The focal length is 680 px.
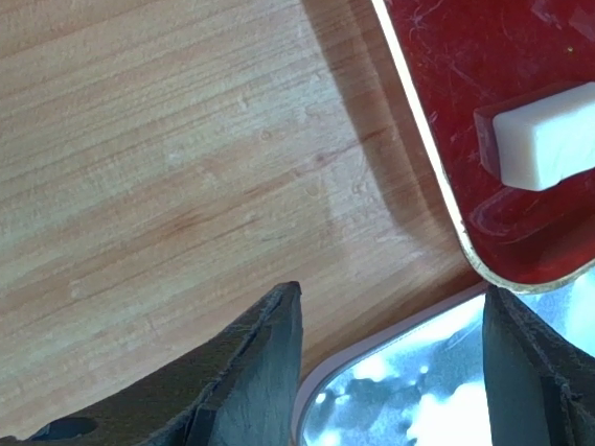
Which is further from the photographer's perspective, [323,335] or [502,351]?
[323,335]

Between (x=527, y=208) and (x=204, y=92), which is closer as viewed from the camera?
(x=204, y=92)

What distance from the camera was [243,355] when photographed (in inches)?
4.02

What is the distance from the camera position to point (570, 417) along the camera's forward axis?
0.249ft

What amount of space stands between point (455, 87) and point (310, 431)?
10.3 cm

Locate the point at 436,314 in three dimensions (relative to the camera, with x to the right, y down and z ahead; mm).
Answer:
(40, 26, 191)

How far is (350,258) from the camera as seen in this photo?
7.19 inches

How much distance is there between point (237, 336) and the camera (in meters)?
0.112

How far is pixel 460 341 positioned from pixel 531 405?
11.1cm

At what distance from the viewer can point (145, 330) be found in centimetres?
17.1

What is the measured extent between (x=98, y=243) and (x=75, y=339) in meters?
0.024

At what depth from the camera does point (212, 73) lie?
0.520ft

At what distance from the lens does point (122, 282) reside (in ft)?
0.546

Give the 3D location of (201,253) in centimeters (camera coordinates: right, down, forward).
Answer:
(-2.3, 0.7, 17.0)

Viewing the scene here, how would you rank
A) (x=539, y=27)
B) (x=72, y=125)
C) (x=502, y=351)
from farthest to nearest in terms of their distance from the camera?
(x=539, y=27), (x=72, y=125), (x=502, y=351)

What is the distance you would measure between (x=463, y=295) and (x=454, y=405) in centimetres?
3.8

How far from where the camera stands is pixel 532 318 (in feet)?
0.387

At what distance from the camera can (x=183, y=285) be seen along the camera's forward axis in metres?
0.171

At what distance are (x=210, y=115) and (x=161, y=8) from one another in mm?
25

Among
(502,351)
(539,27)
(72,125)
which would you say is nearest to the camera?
(502,351)

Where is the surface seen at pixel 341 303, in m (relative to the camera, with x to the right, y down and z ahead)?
(0.012, 0.022, 0.186)
